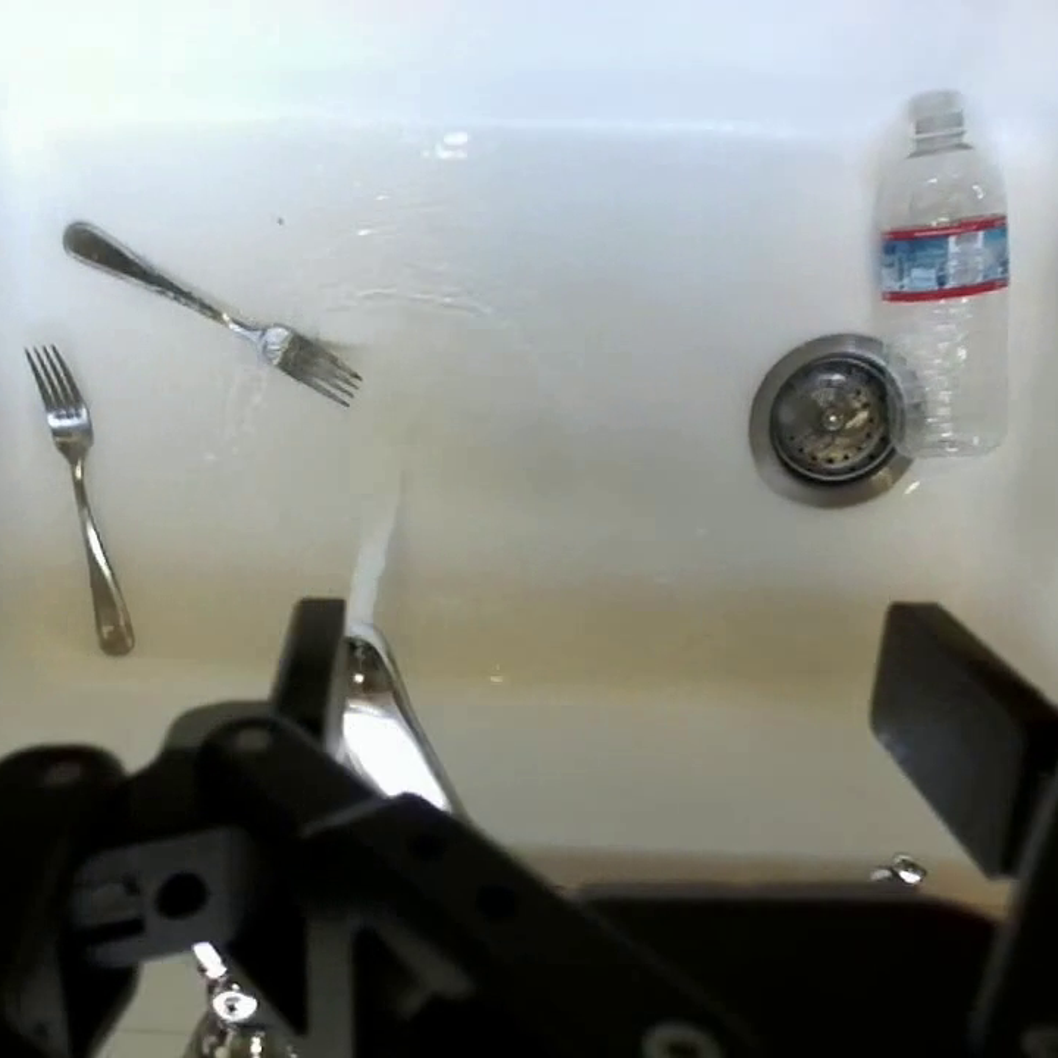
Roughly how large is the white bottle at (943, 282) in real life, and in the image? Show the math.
Physical size ≈ 20.8 cm
Opposite edges: (938, 91), (948, 454)
Size in pixels = √((948 − 938)² + (454 − 91)²) = 363 px
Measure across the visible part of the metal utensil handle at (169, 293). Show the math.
Physical size ≈ 12.0 cm
Opposite edges: (64, 230), (231, 330)
Size in pixels = √((231 − 64)² + (330 − 230)²) = 195 px
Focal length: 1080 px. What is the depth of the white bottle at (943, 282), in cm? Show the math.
Depth = focal length × physical size ÷ size in pixels = 1080 × 20.8 ÷ 363 = 61.9 cm
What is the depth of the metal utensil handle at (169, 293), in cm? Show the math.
Depth = focal length × physical size ÷ size in pixels = 1080 × 12.0 ÷ 195 = 66.5 cm
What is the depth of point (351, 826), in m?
0.094
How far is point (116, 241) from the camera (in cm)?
67.9
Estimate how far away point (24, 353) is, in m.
0.694
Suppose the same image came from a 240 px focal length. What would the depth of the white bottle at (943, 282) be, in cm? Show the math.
Depth = focal length × physical size ÷ size in pixels = 240 × 20.8 ÷ 363 = 13.8 cm
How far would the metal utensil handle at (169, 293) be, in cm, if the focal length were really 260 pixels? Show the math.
Depth = focal length × physical size ÷ size in pixels = 260 × 12.0 ÷ 195 = 16.0 cm
